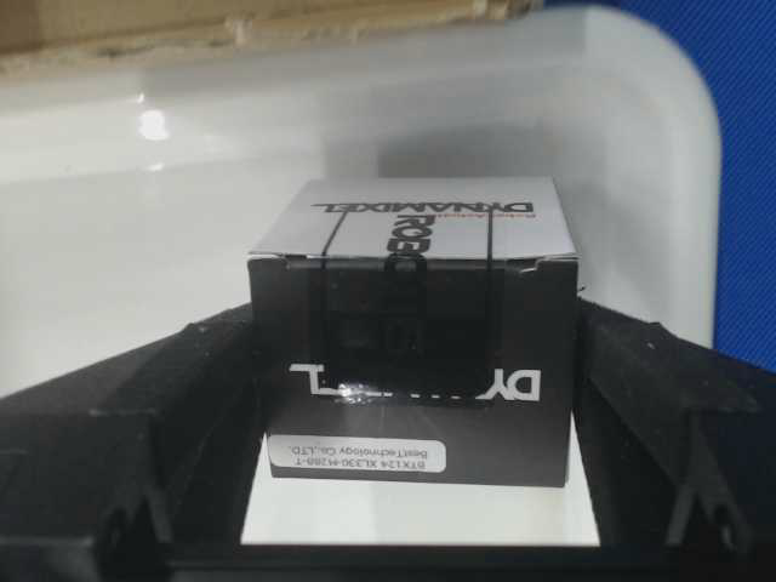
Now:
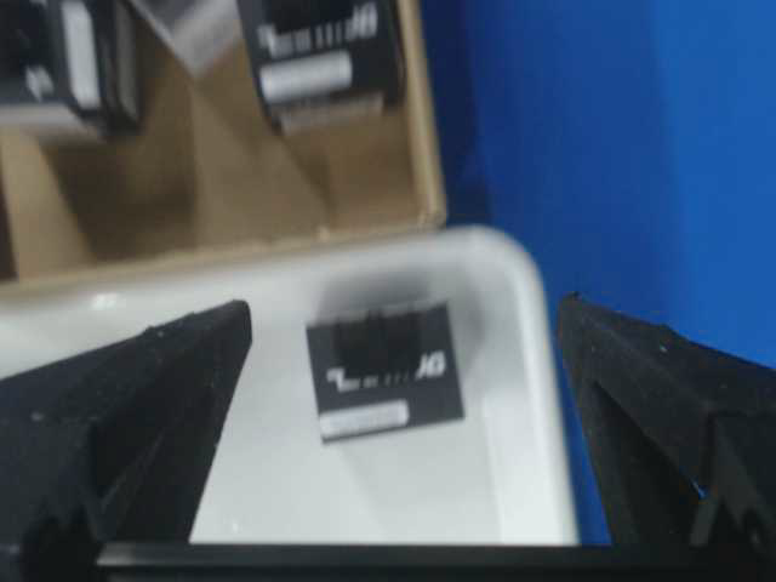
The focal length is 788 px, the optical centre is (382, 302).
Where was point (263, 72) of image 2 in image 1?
out of view
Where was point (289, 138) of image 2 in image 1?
out of view
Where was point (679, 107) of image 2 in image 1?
out of view
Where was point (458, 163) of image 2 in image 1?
out of view
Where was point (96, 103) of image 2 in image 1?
out of view
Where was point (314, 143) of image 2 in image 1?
out of view
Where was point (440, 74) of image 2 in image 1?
out of view
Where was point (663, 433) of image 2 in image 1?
on the gripper
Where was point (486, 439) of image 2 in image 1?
hidden
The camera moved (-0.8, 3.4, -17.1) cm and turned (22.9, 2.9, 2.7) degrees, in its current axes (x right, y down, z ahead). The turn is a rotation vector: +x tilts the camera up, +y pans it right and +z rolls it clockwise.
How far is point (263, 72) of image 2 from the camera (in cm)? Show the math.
Same point in image 1: out of view, so can't triangulate
Depth by eye ≈ 31.4 cm
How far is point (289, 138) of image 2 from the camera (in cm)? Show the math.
Same point in image 1: out of view, so can't triangulate
Depth by eye ≈ 36.6 cm
